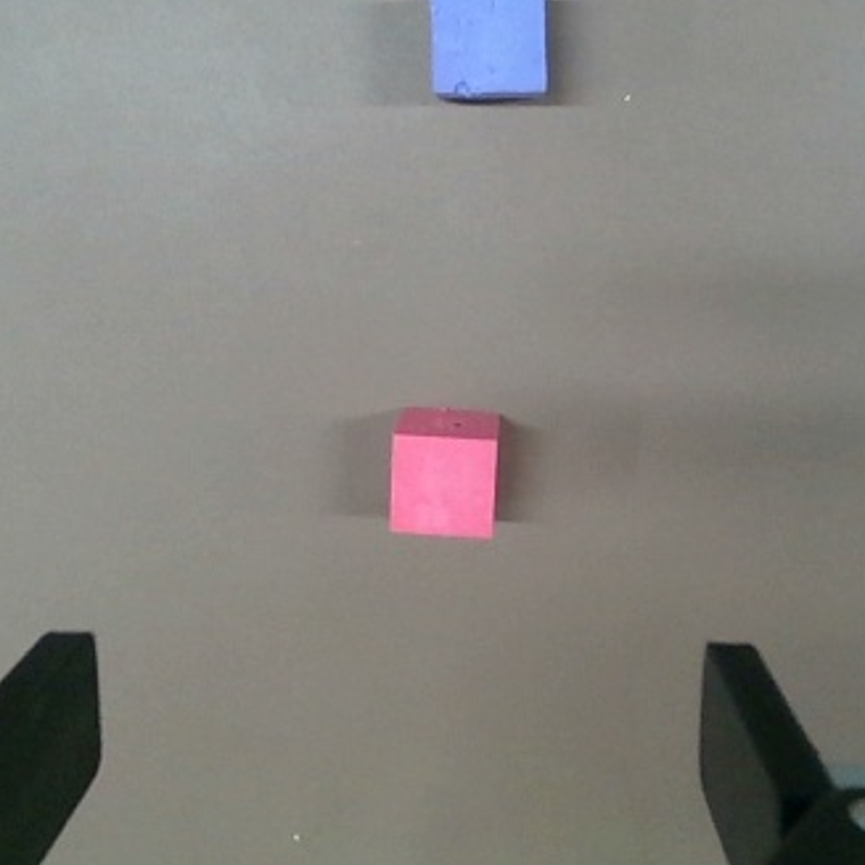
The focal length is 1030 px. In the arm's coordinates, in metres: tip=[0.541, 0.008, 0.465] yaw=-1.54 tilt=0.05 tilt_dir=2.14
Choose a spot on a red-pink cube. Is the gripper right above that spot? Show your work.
Red-pink cube: pixel (443, 472)
Going straight down, the gripper lands at: (480, 329)
Gap right in the image ~ -0.021 m
Gap up in the image ~ -0.075 m
Image right, in the arm's axes = (cos(yaw), sin(yaw)) = (cos(-1.54), sin(-1.54)) = (0.031, -1.000)
Image up, in the arm's axes = (-sin(yaw), cos(yaw)) = (1.000, 0.031)
Move = gap right * image right + gap up * image up = -0.021 * (0.031, -1.000) + (-0.075) * (1.000, 0.031) = (-0.076, 0.019) m
New position = tip + move = (0.541, 0.008) + (-0.076, 0.019) = (0.465, 0.027) m
Length of the move = sqrt((-0.076)**2 + 0.019**2) = 0.078 m
Lined up (within 0.02 m)? 0.078 >= 0.02, so no
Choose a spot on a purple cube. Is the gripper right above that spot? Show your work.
Purple cube: pixel (488, 38)
Going straight down, the gripper lands at: (480, 329)
Gap right in the image ~ 0.008 m
Gap up in the image ~ 0.165 m
Image right, in the arm's axes = (cos(yaw), sin(yaw)) = (cos(-1.54), sin(-1.54)) = (0.031, -1.000)
Image up, in the arm's axes = (-sin(yaw), cos(yaw)) = (1.000, 0.031)
Move = gap right * image right + gap up * image up = 0.008 * (0.031, -1.000) + 0.165 * (1.000, 0.031) = (0.165, -0.003) m
New position = tip + move = (0.541, 0.008) + (0.165, -0.003) = (0.706, 0.005) m
Length of the move = sqrt(0.165**2 + (-0.003)**2) = 0.165 m
Lined up (within 0.02 m)? 0.165 >= 0.02, so no
